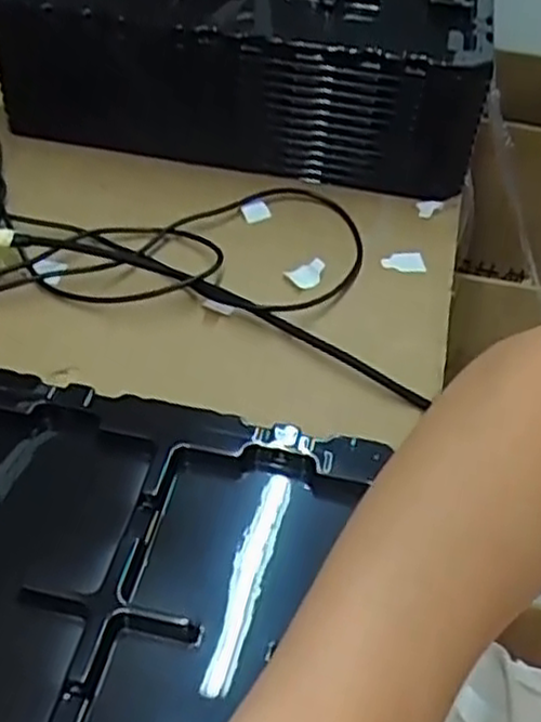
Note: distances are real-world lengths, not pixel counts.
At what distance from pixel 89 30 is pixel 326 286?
0.233m

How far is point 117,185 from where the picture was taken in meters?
0.533

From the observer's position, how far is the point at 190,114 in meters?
0.538

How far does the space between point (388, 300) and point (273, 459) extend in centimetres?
15.3

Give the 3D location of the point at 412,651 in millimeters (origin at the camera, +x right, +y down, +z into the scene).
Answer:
(44, 89, 243)

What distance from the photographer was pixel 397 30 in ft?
1.807

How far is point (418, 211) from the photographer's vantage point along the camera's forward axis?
1.743 ft

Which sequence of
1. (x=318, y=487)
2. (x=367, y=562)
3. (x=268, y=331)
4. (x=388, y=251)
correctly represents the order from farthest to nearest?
(x=388, y=251)
(x=268, y=331)
(x=318, y=487)
(x=367, y=562)

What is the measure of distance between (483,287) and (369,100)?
1.540 feet

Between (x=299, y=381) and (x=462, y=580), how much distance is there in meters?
0.185

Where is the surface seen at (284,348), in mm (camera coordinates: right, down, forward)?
(8, -8, 443)

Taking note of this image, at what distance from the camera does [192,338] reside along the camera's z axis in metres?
0.449

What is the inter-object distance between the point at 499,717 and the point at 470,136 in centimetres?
35.3

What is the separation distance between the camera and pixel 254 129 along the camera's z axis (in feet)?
1.746

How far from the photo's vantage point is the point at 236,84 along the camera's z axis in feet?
1.668

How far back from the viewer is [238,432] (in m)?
0.376

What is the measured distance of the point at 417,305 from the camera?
18.90 inches

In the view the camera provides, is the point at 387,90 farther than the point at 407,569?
Yes

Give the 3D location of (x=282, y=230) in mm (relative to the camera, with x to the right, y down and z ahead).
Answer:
(8, -86, 508)

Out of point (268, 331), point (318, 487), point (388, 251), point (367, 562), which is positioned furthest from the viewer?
point (388, 251)

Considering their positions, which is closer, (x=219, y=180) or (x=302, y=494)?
(x=302, y=494)

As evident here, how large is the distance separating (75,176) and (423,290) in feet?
0.841

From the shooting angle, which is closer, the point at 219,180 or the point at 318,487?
the point at 318,487
